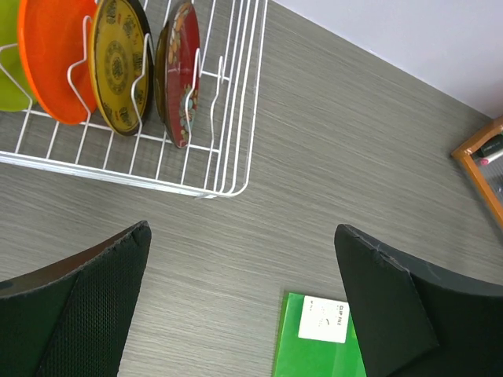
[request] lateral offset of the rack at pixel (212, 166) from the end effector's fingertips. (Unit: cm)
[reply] 4.8 cm left
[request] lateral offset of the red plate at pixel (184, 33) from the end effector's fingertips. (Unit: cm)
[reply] 6.7 cm left
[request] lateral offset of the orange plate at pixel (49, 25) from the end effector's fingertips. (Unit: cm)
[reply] 18.3 cm left
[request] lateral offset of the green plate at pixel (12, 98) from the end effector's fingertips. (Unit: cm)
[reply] 24.0 cm left
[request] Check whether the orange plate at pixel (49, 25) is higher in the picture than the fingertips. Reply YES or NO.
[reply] YES
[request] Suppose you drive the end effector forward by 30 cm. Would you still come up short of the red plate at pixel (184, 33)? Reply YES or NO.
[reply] NO
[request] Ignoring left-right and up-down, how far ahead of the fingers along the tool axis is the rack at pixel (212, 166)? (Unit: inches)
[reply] 8.3 in
